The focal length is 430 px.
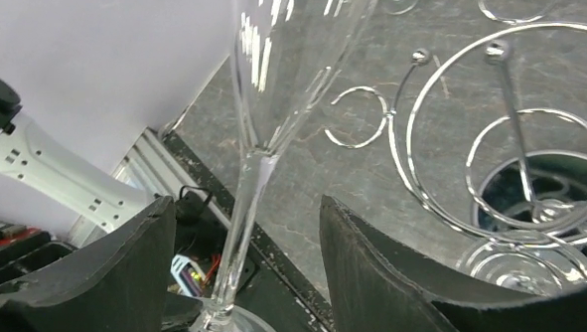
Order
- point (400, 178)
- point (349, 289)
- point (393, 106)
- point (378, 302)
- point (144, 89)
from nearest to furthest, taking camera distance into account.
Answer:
1. point (378, 302)
2. point (349, 289)
3. point (400, 178)
4. point (393, 106)
5. point (144, 89)

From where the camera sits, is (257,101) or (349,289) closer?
(349,289)

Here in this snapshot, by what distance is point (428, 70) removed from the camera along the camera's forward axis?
22.96 inches

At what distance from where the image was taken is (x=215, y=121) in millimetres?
752

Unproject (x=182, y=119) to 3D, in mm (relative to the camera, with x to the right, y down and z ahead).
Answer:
(-212, -88, 796)

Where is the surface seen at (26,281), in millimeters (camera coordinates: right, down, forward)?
(-49, 21, 74)

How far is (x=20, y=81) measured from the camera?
635mm

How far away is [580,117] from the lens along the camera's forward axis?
1.563 feet

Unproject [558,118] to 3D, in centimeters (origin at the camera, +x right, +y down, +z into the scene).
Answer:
(28.2, -5.1, 48.6)

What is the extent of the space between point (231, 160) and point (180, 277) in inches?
8.00

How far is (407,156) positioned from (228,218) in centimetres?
28.4

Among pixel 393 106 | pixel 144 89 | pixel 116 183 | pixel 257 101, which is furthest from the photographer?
pixel 144 89

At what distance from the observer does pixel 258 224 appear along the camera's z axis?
2.060 ft

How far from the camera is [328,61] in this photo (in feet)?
0.483

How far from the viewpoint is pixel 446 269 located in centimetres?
8.9

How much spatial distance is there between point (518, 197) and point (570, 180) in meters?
0.049

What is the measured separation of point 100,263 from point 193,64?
79.9 centimetres

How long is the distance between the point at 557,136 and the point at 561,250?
0.959 feet

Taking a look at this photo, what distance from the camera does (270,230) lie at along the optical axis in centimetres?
61.4

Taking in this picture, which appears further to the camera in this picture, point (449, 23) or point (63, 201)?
point (449, 23)

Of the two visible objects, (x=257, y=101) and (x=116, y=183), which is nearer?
(x=257, y=101)

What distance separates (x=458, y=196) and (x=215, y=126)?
0.417m

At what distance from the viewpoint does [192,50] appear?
815 millimetres
